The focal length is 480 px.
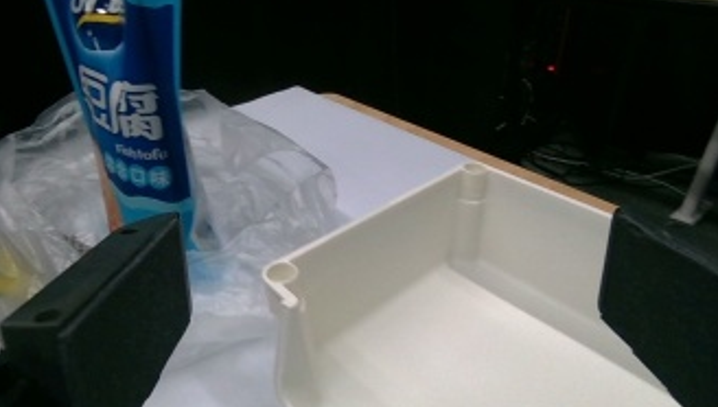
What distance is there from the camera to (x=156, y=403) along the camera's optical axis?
0.278m

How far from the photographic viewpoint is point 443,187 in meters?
0.341

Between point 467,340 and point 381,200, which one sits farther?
point 381,200

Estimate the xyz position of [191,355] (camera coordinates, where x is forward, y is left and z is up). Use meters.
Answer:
(0.292, 0.103, -0.094)

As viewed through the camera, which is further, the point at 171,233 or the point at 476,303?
the point at 476,303

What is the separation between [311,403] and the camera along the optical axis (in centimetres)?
27.2

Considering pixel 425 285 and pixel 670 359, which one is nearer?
pixel 670 359

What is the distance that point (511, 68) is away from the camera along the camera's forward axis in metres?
1.805

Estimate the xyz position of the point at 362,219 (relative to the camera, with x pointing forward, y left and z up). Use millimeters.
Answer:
(294, -2, -10)

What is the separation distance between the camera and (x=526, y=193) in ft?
1.087

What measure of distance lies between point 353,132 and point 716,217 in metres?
1.590

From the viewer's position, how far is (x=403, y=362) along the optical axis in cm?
30.3

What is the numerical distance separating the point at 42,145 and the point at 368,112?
42.9 centimetres

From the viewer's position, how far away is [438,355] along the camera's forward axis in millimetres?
308

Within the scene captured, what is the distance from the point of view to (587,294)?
1.050ft

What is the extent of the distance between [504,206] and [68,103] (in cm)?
38.3

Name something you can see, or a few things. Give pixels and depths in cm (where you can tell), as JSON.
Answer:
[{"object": "crumpled clear plastic bag", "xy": [252, 187]}, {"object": "white tray", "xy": [384, 224], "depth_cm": 30.9}, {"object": "blue snack pouch", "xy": [125, 99], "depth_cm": 27.8}]

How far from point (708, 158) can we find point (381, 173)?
1425 millimetres
